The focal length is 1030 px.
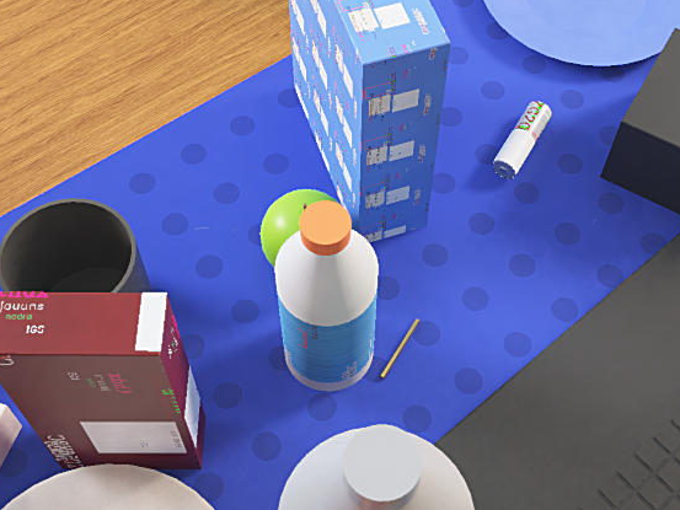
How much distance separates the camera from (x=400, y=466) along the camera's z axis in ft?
1.260

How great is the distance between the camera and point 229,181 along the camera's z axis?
2.711 feet

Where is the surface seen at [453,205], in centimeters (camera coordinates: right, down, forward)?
(9.0, -3.9, 81.4)

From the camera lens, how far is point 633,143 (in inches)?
30.48

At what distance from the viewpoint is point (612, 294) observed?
76.0cm

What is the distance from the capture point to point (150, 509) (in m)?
0.680

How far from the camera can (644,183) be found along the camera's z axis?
0.803 meters

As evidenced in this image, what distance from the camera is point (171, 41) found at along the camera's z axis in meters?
2.132

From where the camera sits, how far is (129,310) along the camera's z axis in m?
0.560

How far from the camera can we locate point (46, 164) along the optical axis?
77.81 inches

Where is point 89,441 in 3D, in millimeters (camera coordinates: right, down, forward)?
(-159, 119, 659)

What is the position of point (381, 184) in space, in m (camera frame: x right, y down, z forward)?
(0.030, -0.050, 0.732)
